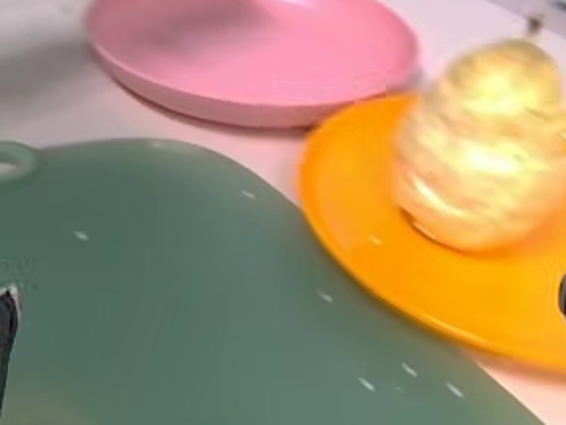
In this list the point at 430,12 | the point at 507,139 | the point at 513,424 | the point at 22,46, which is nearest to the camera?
the point at 513,424

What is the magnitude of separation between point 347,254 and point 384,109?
122 millimetres

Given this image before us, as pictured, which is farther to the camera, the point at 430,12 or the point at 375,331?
the point at 430,12

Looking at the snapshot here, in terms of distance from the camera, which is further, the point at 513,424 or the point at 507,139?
the point at 507,139

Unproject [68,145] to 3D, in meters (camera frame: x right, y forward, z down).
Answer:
(-0.100, 0.361, -0.031)

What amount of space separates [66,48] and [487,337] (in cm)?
29.7

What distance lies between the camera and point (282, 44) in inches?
18.97

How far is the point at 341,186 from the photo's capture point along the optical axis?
1.157ft

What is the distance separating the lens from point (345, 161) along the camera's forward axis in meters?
0.37

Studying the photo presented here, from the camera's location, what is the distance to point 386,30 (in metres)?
0.48

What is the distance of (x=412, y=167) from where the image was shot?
1.039 feet

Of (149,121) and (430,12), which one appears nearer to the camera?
(149,121)

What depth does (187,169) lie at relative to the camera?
0.36m

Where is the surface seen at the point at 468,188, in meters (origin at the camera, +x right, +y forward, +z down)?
(0.070, 0.304, -0.009)

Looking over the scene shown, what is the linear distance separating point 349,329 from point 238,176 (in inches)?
4.09

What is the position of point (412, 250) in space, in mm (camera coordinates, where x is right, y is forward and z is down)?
(54, 329, 16)

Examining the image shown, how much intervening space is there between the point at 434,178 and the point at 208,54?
0.20m

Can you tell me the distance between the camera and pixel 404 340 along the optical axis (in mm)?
285

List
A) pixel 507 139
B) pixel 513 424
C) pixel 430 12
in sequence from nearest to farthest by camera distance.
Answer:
1. pixel 513 424
2. pixel 507 139
3. pixel 430 12

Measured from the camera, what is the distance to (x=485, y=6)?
58.9 centimetres

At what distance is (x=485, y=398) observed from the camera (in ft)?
0.88

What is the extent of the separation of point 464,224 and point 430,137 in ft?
0.12

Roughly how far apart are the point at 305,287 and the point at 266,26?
245mm
